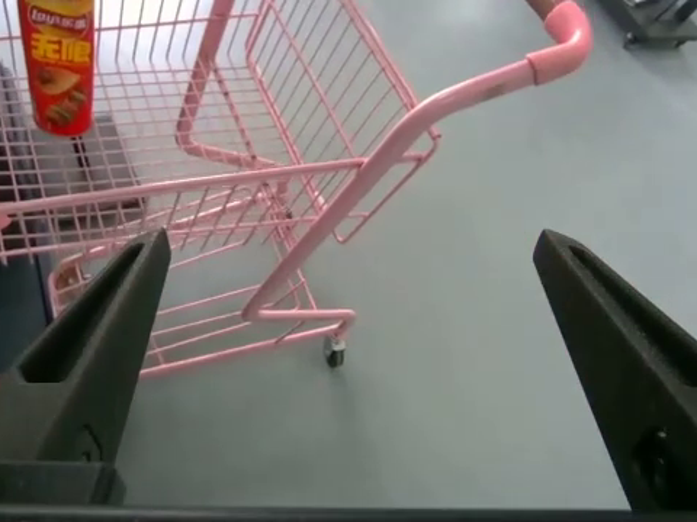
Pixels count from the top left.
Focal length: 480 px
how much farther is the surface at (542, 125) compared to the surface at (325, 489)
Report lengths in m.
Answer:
0.84 m.
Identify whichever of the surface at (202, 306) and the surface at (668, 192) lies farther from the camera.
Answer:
The surface at (668, 192).
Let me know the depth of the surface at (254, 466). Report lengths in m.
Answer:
1.02 m.
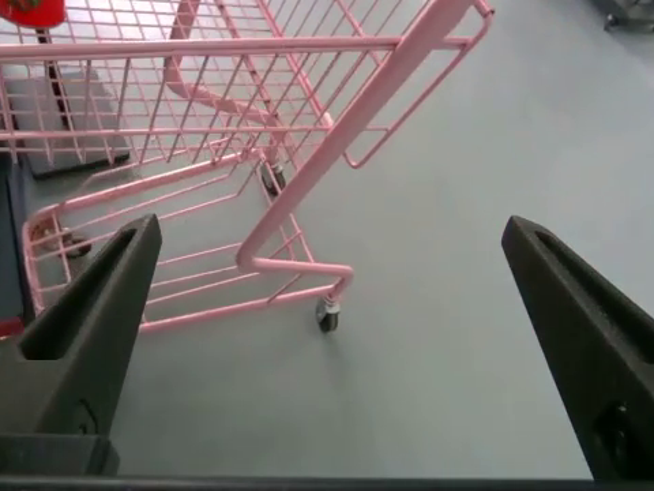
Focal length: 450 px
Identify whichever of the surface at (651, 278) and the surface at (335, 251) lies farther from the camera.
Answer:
The surface at (651, 278).
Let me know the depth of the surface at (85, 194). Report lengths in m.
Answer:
1.00 m.
